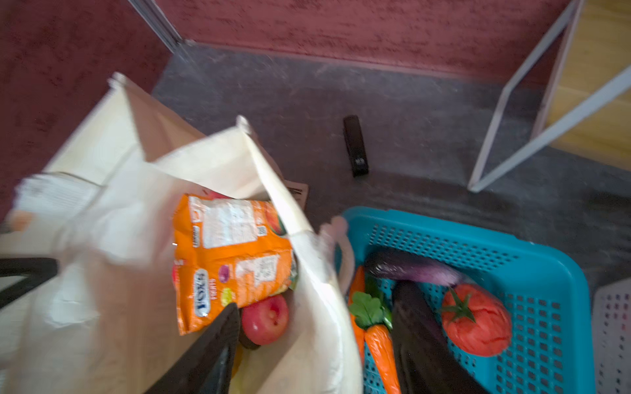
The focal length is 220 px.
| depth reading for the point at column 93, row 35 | 19.1 inches |
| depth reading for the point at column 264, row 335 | 10.4 inches |
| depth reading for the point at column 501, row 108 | 15.6 inches |
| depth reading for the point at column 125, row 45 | 21.5 inches |
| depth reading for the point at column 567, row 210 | 13.2 inches |
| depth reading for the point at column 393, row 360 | 11.5 inches |
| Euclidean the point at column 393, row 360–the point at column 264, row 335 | 6.8 inches |
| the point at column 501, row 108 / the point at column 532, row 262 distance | 10.8 inches |
